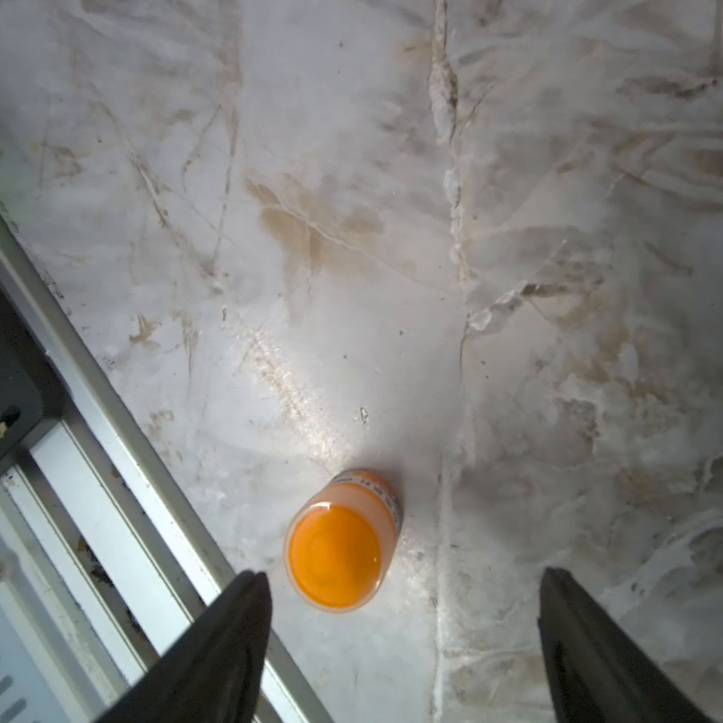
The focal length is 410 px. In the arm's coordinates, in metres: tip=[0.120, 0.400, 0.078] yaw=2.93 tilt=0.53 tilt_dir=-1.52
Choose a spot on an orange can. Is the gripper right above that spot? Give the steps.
Orange can: at (347, 525)
Going straight down, the gripper lands at: (431, 510)
Offset right in the image ≈ -0.022 m
Offset up in the image ≈ 0.004 m
Image right, in the arm's axes = (cos(yaw), sin(yaw)) = (cos(2.93), sin(2.93)) = (-0.978, 0.210)
Image up, in the arm's axes = (-sin(yaw), cos(yaw)) = (-0.210, -0.978)
Move = offset right * image right + offset up * image up = -0.022 * (-0.978, 0.210) + 0.004 * (-0.210, -0.978) = (0.021, -0.009) m
New position = tip + move = (0.120, 0.400) + (0.021, -0.009) = (0.141, 0.391) m
Length of the move = sqrt(0.021^2 + (-0.009)^2) = 0.023 m
Lined up (within 0.02 m)? 0.023 >= 0.02, so no
